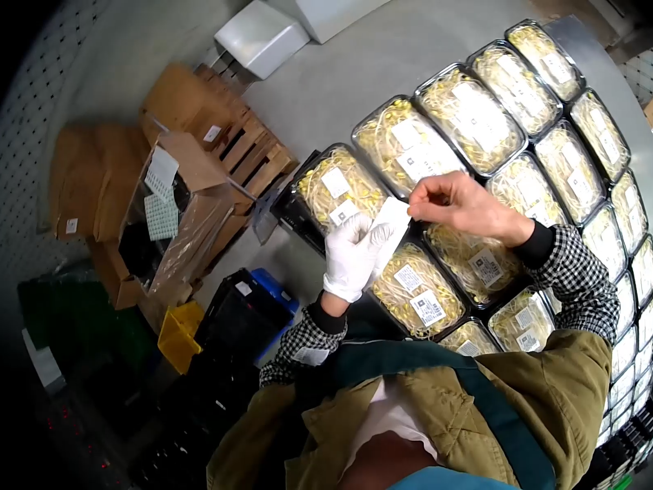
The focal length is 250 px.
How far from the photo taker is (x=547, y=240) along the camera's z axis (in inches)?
8.46

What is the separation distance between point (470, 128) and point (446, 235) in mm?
174

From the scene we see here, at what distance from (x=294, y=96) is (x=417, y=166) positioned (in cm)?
127.8

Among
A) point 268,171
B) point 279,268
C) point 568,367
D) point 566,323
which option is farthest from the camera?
point 279,268

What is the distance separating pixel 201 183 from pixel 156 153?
319 millimetres

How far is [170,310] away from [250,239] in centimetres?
92.2

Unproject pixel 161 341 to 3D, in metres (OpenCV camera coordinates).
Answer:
(-1.437, 0.790, 1.691)

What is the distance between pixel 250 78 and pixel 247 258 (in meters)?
1.27

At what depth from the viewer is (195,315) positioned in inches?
68.99

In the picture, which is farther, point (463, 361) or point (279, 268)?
point (279, 268)

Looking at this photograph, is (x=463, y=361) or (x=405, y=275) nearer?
(x=463, y=361)

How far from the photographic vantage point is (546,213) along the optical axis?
0.30m

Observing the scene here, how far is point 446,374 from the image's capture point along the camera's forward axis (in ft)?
0.76

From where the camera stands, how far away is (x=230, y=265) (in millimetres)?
1670

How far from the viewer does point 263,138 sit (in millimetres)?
1349

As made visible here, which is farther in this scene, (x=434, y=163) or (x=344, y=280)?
(x=434, y=163)

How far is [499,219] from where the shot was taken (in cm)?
22.2

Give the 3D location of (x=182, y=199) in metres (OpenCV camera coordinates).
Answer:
(-0.622, -0.190, 0.939)

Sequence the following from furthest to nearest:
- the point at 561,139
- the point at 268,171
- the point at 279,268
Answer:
the point at 279,268, the point at 268,171, the point at 561,139

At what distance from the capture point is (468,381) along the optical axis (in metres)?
0.22

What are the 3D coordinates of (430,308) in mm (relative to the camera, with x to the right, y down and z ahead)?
(171, 107, 386)

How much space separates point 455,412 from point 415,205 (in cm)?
22.6

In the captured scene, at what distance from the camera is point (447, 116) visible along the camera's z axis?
0.32m
